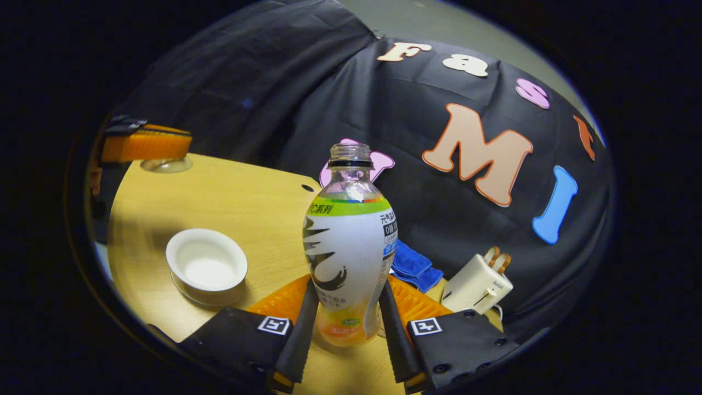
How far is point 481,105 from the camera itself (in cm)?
47.6

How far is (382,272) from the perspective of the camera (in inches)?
3.82

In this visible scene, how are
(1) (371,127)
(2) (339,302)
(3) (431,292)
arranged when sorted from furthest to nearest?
(1) (371,127)
(3) (431,292)
(2) (339,302)

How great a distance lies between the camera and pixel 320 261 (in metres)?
0.09

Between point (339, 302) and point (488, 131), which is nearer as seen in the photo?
point (339, 302)

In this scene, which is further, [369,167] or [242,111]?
[242,111]

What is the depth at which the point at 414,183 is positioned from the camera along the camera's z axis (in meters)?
0.61

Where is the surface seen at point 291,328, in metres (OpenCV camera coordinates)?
(-0.031, 0.072, 0.062)

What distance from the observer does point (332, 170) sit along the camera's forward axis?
0.344 feet

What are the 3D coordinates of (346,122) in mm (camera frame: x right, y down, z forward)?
(-23, -390, 691)

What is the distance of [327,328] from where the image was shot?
109 millimetres

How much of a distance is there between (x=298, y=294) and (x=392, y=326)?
6.7cm

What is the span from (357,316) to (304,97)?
0.99 meters

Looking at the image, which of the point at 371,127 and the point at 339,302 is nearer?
the point at 339,302

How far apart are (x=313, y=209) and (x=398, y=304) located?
86 millimetres

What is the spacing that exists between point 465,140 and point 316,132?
62.8 cm

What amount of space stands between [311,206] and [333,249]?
0.03 metres

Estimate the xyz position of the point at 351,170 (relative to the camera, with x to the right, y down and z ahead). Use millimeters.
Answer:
(-1, -20, 100)

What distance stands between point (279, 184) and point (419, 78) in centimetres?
79.5

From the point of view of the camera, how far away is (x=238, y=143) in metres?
0.76

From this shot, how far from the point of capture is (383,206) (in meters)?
0.10

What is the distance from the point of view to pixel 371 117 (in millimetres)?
655

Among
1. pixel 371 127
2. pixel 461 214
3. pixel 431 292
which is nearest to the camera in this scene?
pixel 431 292
